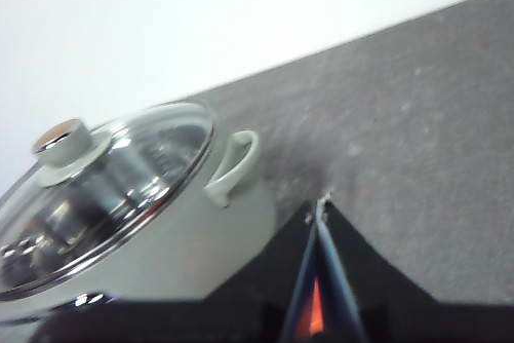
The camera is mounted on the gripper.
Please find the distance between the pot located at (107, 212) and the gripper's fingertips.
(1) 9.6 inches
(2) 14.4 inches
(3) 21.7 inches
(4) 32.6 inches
(2)

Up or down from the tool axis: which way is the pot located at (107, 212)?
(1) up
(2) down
(2)

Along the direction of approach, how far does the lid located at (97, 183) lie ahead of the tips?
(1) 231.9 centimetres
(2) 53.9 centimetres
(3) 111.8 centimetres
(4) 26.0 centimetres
(4)

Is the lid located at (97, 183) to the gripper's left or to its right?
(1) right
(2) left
(2)

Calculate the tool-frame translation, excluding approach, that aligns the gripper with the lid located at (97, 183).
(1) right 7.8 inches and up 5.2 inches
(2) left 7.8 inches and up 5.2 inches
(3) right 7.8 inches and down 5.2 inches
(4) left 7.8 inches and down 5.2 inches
(4)

